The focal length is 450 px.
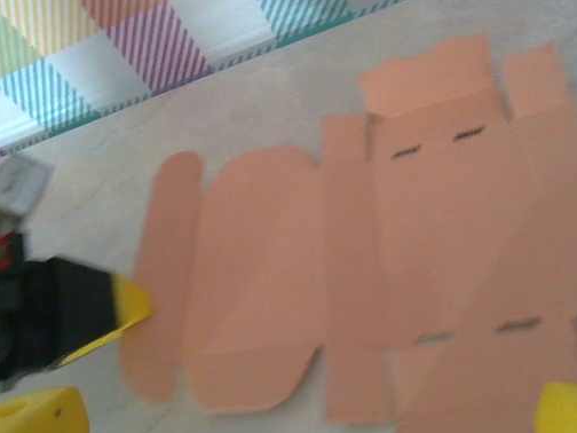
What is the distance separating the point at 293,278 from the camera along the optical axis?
31.5cm

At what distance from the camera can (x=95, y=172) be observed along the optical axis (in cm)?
50.7

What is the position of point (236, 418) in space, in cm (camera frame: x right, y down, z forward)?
(-3.3, 12.6, 27.6)

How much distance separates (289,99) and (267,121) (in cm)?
3.2

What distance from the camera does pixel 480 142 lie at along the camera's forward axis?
0.312 meters

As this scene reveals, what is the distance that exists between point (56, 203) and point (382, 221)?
0.376 m

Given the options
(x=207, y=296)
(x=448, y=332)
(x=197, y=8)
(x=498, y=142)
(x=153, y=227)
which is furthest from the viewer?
(x=197, y=8)

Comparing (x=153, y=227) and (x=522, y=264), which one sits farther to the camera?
(x=153, y=227)

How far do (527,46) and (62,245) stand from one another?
0.456 meters

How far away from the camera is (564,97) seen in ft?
0.994

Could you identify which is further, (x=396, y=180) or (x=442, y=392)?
(x=396, y=180)

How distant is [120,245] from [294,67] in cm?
24.4

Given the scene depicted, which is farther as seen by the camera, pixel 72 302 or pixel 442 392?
pixel 72 302

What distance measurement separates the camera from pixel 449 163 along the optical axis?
31.3 cm

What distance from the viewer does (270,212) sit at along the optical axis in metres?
0.359

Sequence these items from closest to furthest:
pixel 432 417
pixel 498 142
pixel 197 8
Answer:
pixel 432 417, pixel 498 142, pixel 197 8

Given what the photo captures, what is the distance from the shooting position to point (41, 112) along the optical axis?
1.987 feet

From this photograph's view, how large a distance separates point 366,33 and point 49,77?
386 mm

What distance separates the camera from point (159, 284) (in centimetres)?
36.5

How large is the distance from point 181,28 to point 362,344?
0.407m

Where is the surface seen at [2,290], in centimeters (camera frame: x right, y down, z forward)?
(-14.5, 3.8, 23.0)

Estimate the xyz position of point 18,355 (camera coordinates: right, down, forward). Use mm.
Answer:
(-143, 74, 239)

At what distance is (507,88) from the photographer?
324mm
